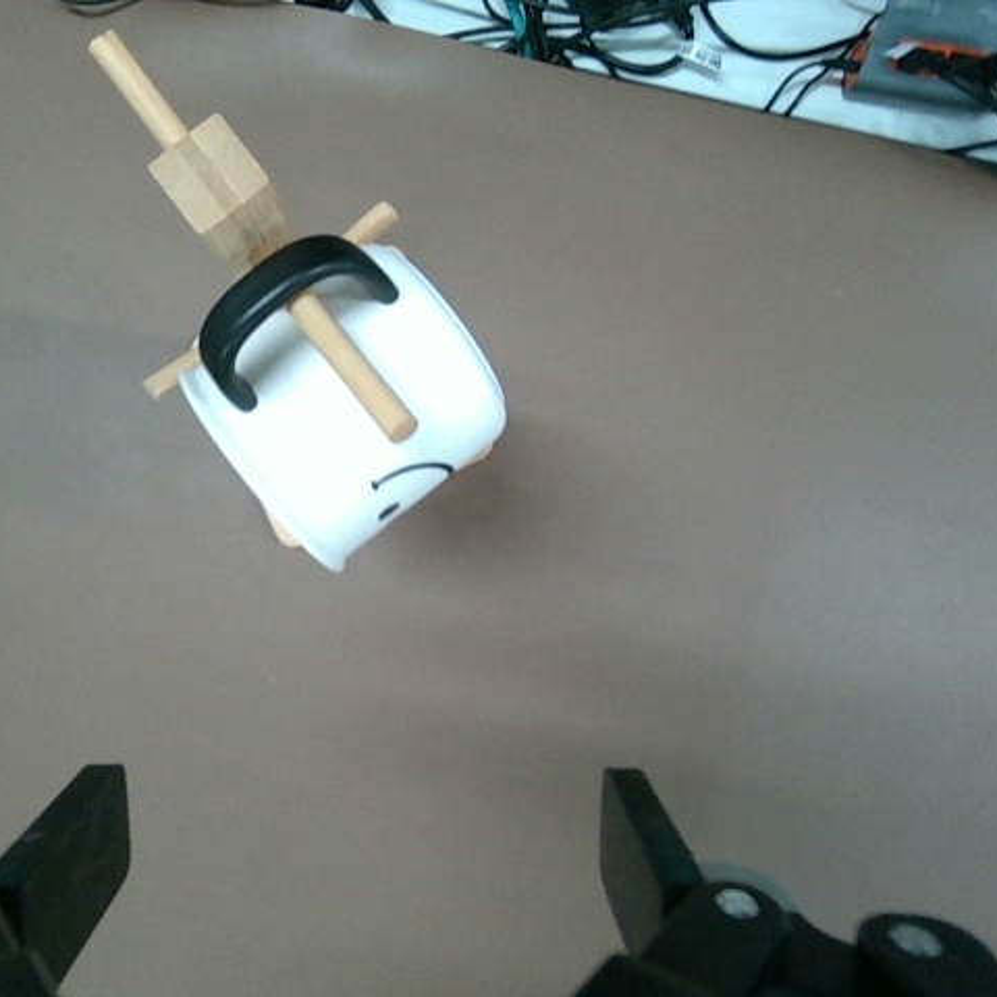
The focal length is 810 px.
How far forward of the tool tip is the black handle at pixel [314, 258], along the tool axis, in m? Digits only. 0.081
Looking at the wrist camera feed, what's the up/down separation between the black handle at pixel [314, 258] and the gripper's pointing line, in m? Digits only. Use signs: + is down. -0.128
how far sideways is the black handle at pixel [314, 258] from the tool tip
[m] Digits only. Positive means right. -0.019
